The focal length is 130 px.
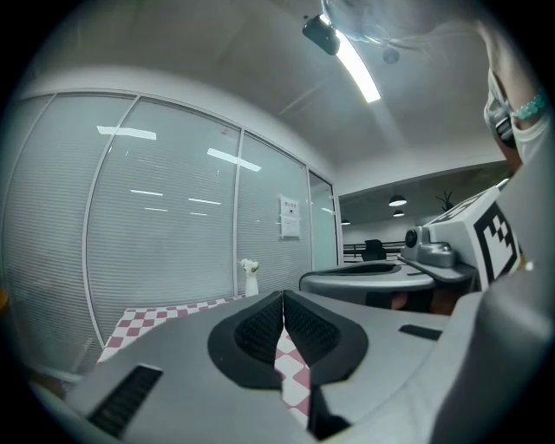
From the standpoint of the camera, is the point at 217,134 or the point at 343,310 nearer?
the point at 343,310

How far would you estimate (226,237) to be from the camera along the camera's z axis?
1.000 meters

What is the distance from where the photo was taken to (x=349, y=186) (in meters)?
2.377

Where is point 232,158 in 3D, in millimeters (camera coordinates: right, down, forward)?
(-429, -611, 1116)

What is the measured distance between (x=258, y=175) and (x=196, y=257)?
948 millimetres

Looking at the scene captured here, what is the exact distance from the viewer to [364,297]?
0.075 m

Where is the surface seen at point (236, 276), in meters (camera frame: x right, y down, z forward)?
(-0.339, 0.426, 0.981)

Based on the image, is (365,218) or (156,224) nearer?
(156,224)

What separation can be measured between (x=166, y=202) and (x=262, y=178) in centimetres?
89.6

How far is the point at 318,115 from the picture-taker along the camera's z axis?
1867mm

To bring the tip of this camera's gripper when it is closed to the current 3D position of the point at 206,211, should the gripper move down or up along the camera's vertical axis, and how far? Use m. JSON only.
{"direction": "up", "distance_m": 0.146}

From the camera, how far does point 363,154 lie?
216.8 centimetres

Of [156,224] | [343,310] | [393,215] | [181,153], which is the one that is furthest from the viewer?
[393,215]

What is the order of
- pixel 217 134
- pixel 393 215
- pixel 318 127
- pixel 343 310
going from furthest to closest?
pixel 393 215
pixel 318 127
pixel 217 134
pixel 343 310

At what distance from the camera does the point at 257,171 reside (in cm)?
129.1

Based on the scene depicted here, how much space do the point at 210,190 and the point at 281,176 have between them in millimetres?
858

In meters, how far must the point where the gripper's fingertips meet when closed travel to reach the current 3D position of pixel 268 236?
1.172

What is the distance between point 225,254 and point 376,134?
127.81 inches

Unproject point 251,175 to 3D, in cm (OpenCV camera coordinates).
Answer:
(-27.0, -46.9, 122.6)

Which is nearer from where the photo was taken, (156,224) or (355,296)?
(355,296)

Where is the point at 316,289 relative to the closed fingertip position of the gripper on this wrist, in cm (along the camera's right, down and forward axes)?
(2.3, 0.0, -1.2)

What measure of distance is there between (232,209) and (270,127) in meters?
1.272

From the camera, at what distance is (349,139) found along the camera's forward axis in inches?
91.77

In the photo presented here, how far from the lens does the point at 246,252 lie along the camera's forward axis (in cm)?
109.3

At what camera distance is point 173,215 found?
758mm

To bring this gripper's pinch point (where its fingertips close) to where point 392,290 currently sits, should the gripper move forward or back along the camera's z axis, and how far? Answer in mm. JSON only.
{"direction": "back", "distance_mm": 45}

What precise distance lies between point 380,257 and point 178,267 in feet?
8.141
